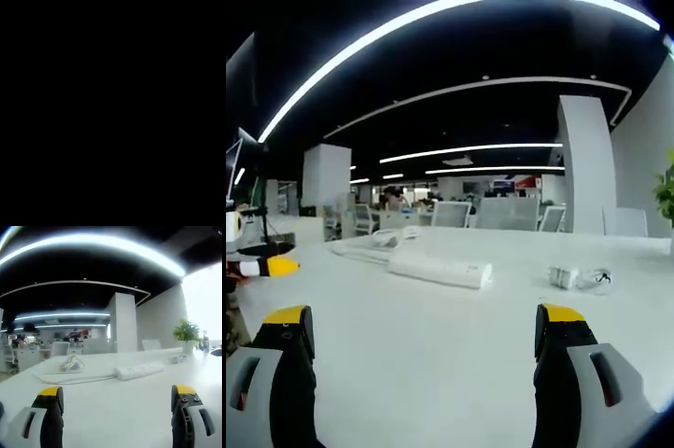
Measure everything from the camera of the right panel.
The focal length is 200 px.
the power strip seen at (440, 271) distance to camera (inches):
14.1
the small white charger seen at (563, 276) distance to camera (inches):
12.0
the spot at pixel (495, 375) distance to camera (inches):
5.3
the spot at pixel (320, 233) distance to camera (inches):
75.0
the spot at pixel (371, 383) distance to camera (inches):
4.5
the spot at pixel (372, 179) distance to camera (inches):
187.4
